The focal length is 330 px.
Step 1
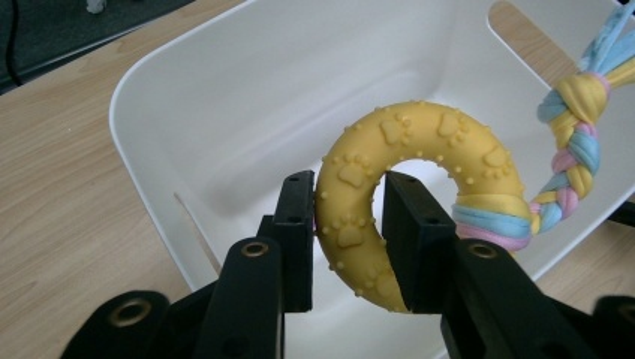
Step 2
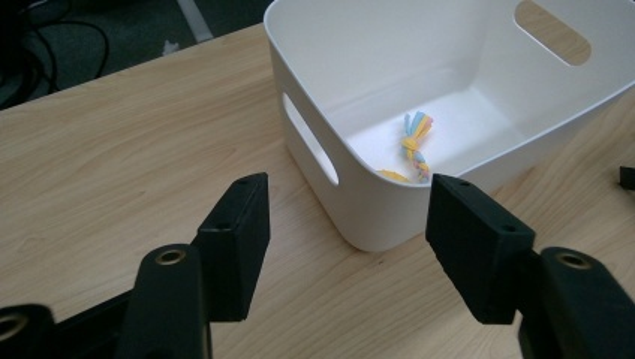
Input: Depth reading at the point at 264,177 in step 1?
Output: 0.284 m
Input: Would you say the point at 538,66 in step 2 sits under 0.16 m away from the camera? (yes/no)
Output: No
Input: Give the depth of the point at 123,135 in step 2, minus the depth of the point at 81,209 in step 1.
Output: 0.076 m
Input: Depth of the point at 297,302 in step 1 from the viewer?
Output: 0.080 m
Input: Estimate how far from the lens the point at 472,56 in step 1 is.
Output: 0.275 m
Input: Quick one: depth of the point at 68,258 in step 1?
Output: 0.266 m
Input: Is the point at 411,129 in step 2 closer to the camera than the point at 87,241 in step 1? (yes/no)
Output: No
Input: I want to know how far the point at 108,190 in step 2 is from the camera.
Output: 0.321 m
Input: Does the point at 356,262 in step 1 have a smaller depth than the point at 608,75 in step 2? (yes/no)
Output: Yes
